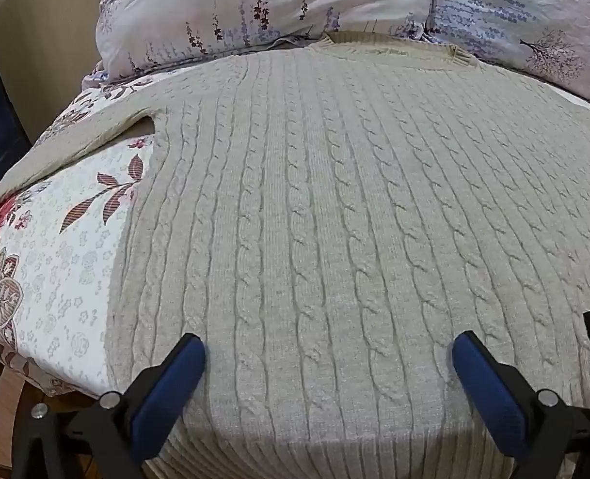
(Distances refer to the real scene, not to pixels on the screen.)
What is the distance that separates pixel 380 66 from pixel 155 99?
25.1 centimetres

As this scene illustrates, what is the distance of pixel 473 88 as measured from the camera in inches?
10.08

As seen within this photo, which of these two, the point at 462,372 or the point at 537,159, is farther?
the point at 537,159

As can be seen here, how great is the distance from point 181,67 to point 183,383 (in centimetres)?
44.4

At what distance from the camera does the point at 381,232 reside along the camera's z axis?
0.144 m

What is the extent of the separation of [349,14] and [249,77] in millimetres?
173

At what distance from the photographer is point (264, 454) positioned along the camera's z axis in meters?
0.094

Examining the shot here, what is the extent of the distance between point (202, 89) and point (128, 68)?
0.236m

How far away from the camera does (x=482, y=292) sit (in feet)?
0.378

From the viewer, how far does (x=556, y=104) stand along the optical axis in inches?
9.66

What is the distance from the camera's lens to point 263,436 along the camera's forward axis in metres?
0.093

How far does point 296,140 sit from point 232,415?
6.70 inches

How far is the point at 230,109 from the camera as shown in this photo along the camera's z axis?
0.786 feet

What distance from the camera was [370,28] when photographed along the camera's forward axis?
12.63 inches

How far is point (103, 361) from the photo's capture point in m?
0.118

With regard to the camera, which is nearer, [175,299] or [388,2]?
[175,299]

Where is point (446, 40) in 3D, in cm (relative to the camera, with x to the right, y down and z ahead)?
(22.1, -31.4, 34.2)

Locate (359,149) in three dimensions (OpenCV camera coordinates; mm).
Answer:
(41, -59, 186)

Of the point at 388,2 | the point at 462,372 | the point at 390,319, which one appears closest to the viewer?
the point at 462,372

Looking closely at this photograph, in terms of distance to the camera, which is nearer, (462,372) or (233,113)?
(462,372)

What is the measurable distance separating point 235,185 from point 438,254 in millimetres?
119

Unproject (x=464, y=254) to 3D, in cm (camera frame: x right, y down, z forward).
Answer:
(8.2, 0.7, 12.9)

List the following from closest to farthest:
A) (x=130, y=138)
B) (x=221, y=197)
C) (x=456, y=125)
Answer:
1. (x=221, y=197)
2. (x=456, y=125)
3. (x=130, y=138)
